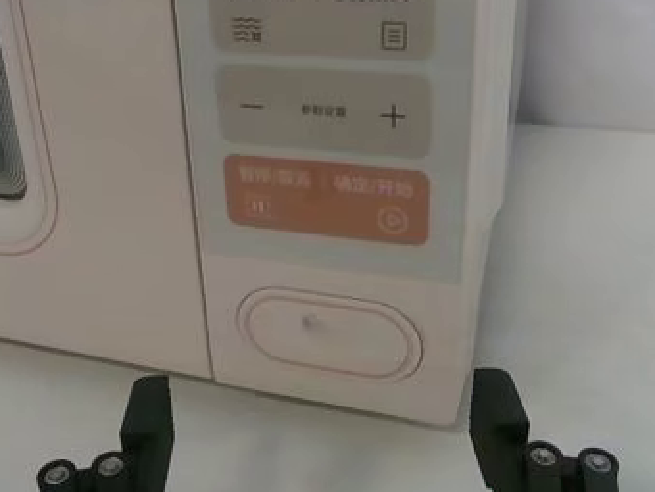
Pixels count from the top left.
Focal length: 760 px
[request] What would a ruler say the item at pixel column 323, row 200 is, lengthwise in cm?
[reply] 5.7 cm
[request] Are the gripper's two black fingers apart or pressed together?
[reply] Apart
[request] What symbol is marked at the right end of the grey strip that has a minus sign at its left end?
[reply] A plus sign
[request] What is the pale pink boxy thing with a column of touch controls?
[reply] It is a microwave oven.
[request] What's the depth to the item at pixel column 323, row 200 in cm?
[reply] 20.7 cm
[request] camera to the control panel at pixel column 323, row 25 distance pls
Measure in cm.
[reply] 18.7 cm
